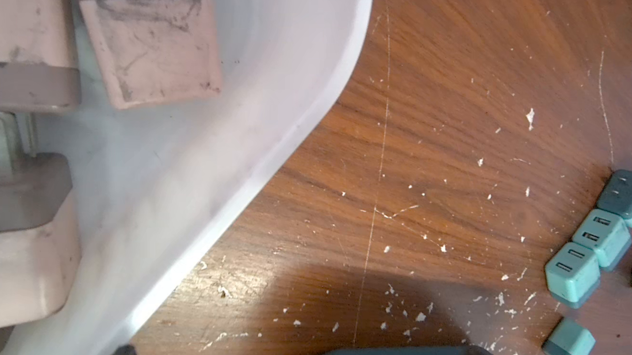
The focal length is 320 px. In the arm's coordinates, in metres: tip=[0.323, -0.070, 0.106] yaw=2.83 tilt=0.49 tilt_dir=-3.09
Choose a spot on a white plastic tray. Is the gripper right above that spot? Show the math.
White plastic tray: at (174, 167)
Spot straight below the gripper: (221, 221)
Gap right in the image ~ -0.021 m
Gap up in the image ~ 0.033 m
Image right, in the arm's axes = (cos(yaw), sin(yaw)) = (cos(2.83), sin(2.83)) = (-0.952, 0.307)
Image up, in the arm's axes = (-sin(yaw), cos(yaw)) = (-0.307, -0.952)
Move = gap right * image right + gap up * image up = -0.021 * (-0.952, 0.307) + 0.033 * (-0.307, -0.952) = (0.010, -0.038) m
Target = tip + move = (0.323, -0.070) + (0.010, -0.038) = (0.333, -0.108) m
Distance to move = sqrt(0.010**2 + (-0.038)**2) = 0.039 m
Lined up (within 0.02 m)? 0.039 >= 0.02, so no
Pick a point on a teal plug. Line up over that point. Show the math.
Teal plug: at (572, 269)
Spot straight below the gripper: (221, 221)
Gap right in the image ~ 0.314 m
Gap up in the image ~ -0.103 m
Image right, in the arm's axes = (cos(yaw), sin(yaw)) = (cos(2.83), sin(2.83)) = (-0.952, 0.307)
Image up, in the arm's axes = (-sin(yaw), cos(yaw)) = (-0.307, -0.952)
Move = gap right * image right + gap up * image up = 0.314 * (-0.952, 0.307) + (-0.103) * (-0.307, -0.952) = (-0.267, 0.194) m
Target = tip + move = (0.323, -0.070) + (-0.267, 0.194) = (0.056, 0.124) m
Distance to move = sqrt((-0.267)**2 + 0.194**2) = 0.330 m
Already lined up (within 0.02 m)? 0.330 >= 0.02, so no
